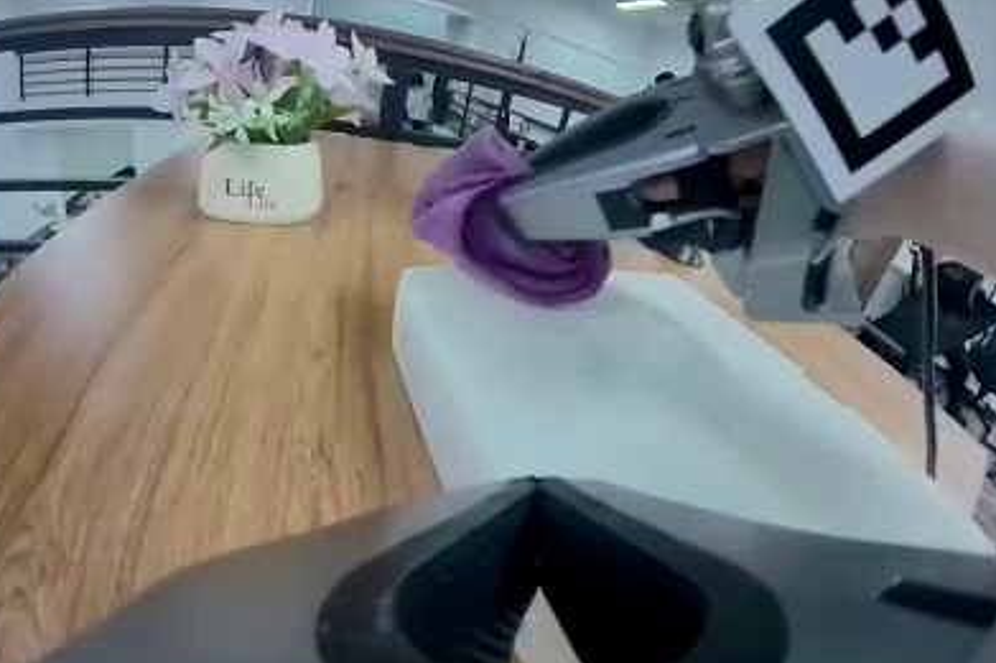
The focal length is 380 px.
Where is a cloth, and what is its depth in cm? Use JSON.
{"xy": [452, 215], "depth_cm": 18.2}
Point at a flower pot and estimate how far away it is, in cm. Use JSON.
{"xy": [248, 182], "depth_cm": 30.8}
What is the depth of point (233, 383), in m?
0.177
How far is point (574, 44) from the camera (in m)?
5.264
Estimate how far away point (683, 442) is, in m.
0.151
